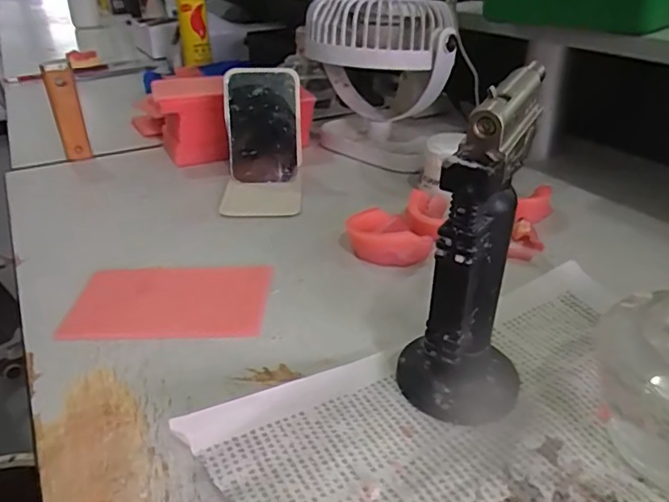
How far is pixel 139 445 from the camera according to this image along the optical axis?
0.247 metres

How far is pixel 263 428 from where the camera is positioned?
0.812ft

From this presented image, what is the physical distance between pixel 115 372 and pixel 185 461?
7.6cm

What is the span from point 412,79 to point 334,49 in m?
0.274

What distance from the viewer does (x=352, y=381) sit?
280 mm

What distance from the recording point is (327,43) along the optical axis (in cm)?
52.0

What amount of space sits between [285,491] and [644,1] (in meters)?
0.423

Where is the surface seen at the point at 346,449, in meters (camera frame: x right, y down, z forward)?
(0.005, 0.089, 0.244)

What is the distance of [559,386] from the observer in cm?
28.1

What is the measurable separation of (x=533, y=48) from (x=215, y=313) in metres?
0.433

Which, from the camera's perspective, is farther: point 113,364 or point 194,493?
point 113,364

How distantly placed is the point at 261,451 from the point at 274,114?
0.347 metres

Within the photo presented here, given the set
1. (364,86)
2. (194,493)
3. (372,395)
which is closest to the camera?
(194,493)

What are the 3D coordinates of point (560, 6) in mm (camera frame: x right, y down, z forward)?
(220, -238, 529)

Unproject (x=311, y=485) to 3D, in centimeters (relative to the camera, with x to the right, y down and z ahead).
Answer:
(-1.0, 9.8, 22.7)

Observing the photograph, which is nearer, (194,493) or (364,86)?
(194,493)

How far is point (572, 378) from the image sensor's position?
0.287 m

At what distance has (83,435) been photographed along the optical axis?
0.823 feet

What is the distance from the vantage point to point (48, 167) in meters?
0.548

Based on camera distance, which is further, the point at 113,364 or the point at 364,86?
the point at 364,86

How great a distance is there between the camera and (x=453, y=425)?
0.256 m

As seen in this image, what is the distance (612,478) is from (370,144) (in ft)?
1.410

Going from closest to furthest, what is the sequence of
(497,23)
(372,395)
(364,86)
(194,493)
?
(194,493) < (372,395) < (497,23) < (364,86)
